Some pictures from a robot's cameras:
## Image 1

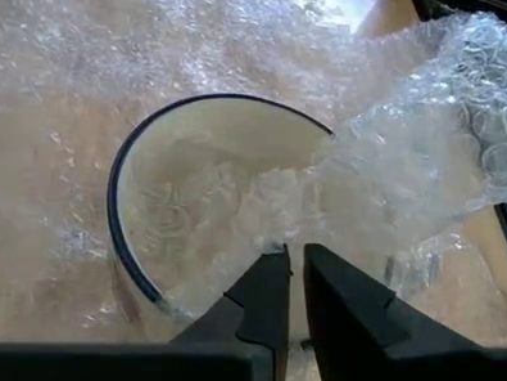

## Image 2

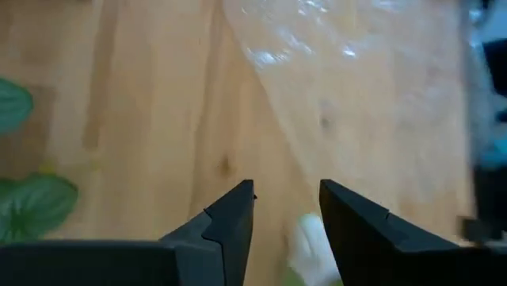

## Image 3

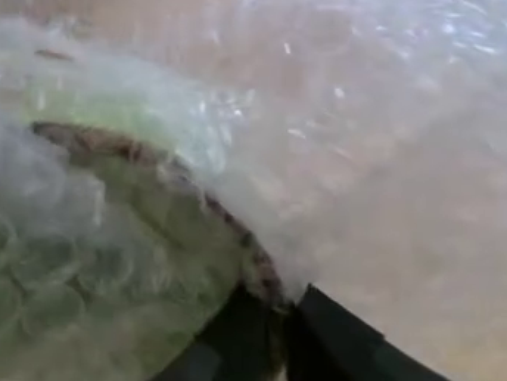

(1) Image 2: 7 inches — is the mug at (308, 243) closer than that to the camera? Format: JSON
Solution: {"answer": false}
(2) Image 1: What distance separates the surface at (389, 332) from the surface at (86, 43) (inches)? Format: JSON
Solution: {"answer_in": 11.6}
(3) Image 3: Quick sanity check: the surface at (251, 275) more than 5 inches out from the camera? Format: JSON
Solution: {"answer": false}
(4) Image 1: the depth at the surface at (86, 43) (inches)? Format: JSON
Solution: {"answer_in": 11.4}
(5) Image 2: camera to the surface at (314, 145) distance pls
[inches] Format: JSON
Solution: {"answer_in": 10.9}
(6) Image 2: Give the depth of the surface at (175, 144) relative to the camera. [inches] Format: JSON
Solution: {"answer_in": 10.0}
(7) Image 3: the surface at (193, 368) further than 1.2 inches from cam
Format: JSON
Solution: {"answer": true}
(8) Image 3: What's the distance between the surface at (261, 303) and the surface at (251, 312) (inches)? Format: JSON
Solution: {"answer_in": 0.2}
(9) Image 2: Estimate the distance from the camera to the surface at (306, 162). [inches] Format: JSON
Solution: {"answer_in": 10.7}
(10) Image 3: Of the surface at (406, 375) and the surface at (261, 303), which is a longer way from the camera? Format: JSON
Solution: {"answer": "surface at (261, 303)"}
